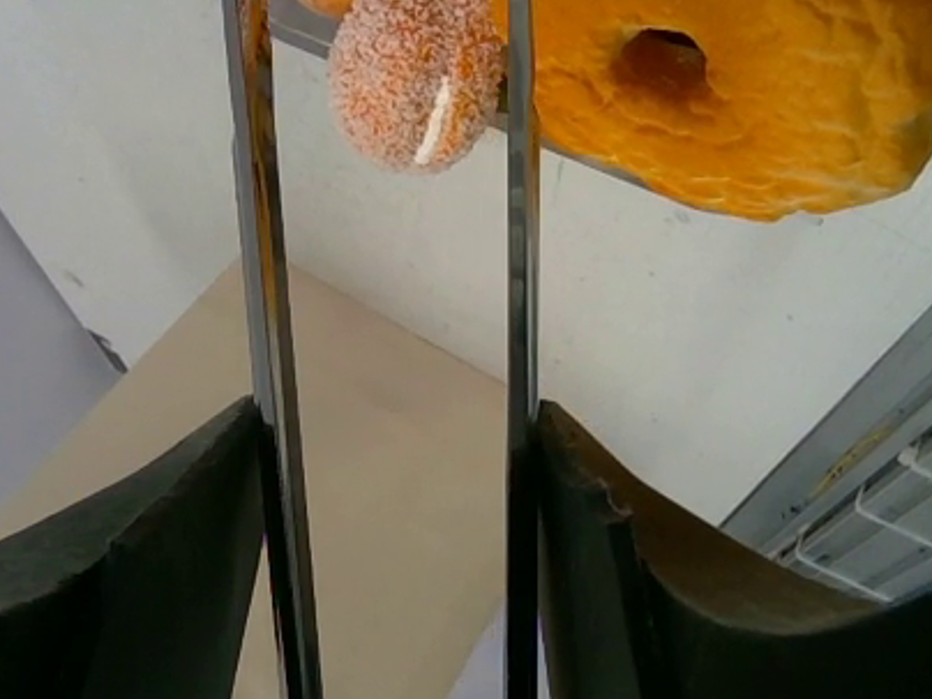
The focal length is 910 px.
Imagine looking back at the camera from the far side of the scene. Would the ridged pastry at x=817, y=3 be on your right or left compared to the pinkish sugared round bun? left
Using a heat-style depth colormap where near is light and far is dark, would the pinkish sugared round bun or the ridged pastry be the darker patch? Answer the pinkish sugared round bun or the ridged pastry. the pinkish sugared round bun
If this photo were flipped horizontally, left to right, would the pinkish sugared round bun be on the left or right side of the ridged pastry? right
